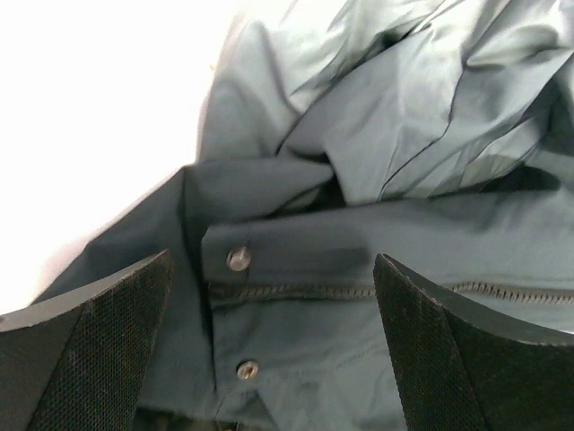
Q: Looking at this photo, what's the depth of the hem seen at 305,345? I need it in cm. A rough figure will do. Return JSON.
A: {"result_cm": 17}
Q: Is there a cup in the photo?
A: No, there isn't.
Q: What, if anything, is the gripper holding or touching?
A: It doesn't appear to be holding anything, though its open fingers are right over a dark garment.
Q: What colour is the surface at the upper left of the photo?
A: White, slightly pinkish.
